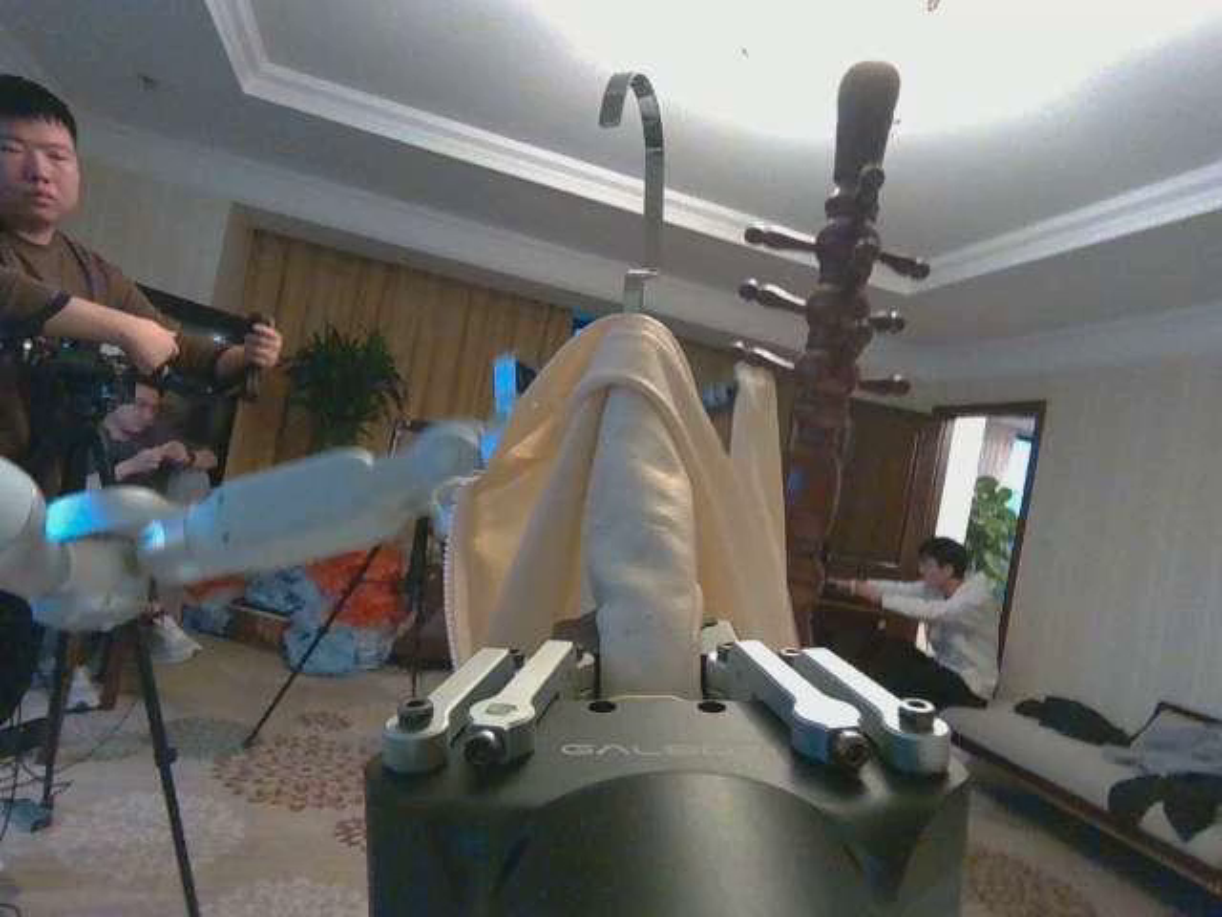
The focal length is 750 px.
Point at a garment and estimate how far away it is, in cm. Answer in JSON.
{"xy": [961, 621], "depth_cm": 362.7}
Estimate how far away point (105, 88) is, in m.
3.39
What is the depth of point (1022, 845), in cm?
306.0
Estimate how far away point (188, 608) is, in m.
3.61
